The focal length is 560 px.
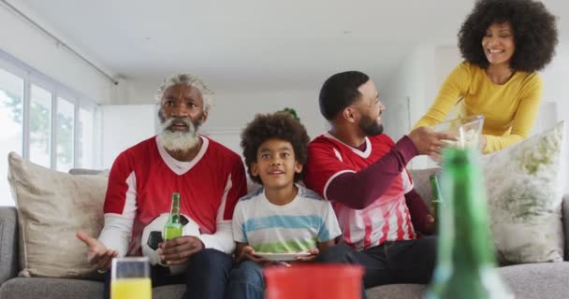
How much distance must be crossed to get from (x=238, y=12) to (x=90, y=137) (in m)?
3.47

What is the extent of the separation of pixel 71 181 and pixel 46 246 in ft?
0.86

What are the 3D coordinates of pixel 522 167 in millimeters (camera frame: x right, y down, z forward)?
(741, 57, 1736)

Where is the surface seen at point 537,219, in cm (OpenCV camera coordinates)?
(77, 21, 169)

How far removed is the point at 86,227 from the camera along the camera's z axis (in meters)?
1.93

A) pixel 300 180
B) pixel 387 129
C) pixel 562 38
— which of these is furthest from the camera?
pixel 387 129

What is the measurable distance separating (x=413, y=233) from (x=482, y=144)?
1.45 feet

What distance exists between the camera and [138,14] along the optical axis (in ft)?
19.0

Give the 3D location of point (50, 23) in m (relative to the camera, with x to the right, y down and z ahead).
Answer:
(-2.56, -1.37, 6.09)

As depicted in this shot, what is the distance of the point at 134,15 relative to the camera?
5.83 m

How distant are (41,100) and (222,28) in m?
2.23

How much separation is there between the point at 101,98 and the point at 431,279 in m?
7.43

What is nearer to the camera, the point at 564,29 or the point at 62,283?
the point at 62,283

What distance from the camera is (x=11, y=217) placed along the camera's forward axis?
1798 mm

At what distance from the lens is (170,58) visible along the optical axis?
7.62 m

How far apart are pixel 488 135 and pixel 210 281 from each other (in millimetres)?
1415

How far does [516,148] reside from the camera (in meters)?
1.79

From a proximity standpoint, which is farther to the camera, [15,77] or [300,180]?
[15,77]

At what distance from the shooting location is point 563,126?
1.72 meters

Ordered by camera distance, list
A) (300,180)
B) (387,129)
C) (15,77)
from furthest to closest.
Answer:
(387,129)
(15,77)
(300,180)

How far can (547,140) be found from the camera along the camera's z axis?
1.71 meters

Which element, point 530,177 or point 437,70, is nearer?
point 530,177

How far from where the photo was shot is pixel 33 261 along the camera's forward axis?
1.78 metres
